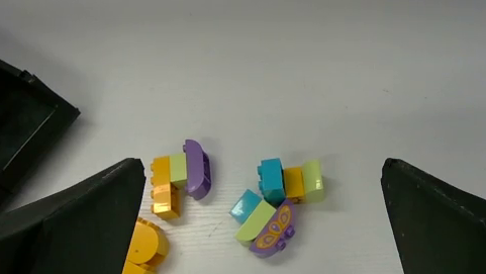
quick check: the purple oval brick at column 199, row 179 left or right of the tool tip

Going by the photo, left.

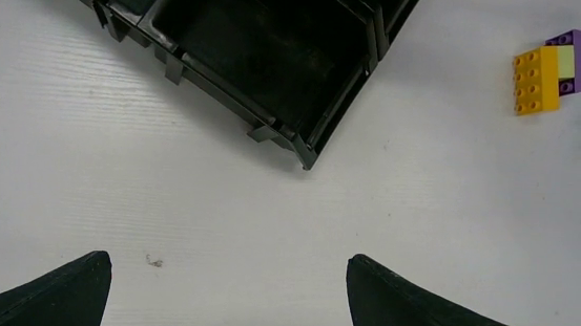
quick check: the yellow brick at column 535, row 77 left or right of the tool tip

Going by the photo, right.

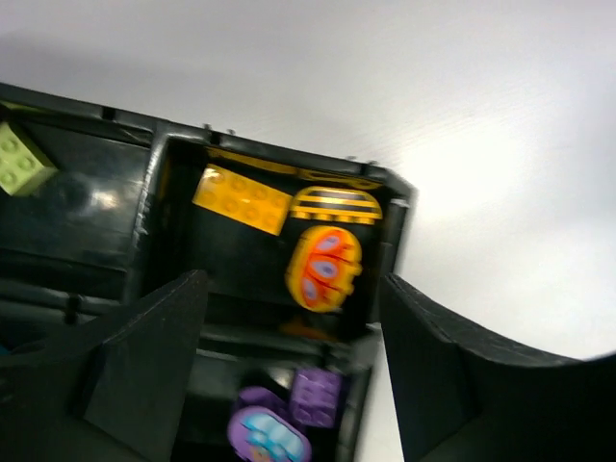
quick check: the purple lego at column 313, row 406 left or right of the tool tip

Going by the photo, right.

